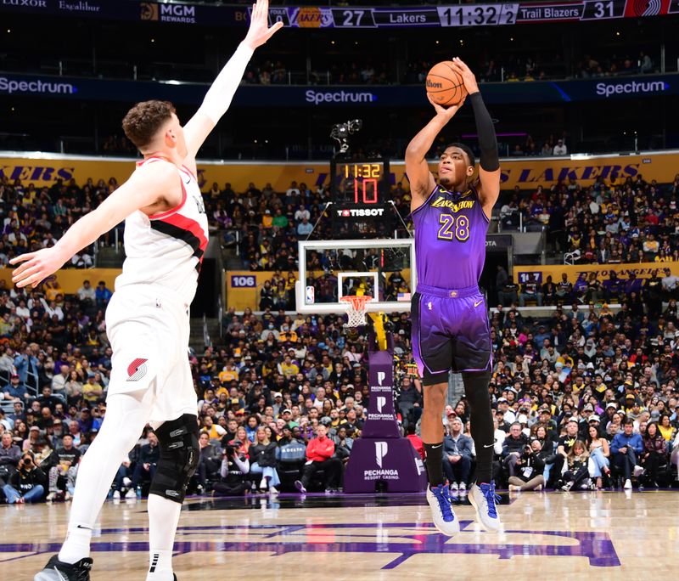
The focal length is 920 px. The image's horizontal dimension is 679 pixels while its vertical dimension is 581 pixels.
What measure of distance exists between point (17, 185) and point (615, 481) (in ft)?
69.3

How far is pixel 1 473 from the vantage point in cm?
1605

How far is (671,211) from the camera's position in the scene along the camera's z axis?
1145 inches

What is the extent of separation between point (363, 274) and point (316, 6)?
743 inches

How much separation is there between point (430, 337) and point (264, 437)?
1057 cm

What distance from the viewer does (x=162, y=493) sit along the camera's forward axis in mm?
4625

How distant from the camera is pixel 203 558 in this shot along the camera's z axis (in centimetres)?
626

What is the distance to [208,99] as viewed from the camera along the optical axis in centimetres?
559

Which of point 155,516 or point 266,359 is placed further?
point 266,359

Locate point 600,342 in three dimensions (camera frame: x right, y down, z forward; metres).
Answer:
(6.67, 1.33, 23.58)

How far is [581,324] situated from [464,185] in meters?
19.1

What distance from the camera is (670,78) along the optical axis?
31.4 m

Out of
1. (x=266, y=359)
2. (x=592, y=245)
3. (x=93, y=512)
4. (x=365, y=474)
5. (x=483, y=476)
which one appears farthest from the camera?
(x=592, y=245)

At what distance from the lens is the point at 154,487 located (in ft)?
15.3

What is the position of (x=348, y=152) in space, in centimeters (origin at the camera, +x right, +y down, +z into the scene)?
(31, -487, 3262)

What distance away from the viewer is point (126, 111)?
33031mm

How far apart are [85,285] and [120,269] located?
1662 millimetres

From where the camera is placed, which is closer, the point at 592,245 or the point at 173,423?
the point at 173,423

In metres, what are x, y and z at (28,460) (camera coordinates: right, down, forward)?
(-5.40, 2.95, 16.03)

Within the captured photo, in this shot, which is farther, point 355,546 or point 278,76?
point 278,76

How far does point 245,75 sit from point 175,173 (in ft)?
102

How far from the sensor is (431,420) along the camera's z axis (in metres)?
6.73

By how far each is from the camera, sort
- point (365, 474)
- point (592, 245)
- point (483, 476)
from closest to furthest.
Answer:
1. point (483, 476)
2. point (365, 474)
3. point (592, 245)
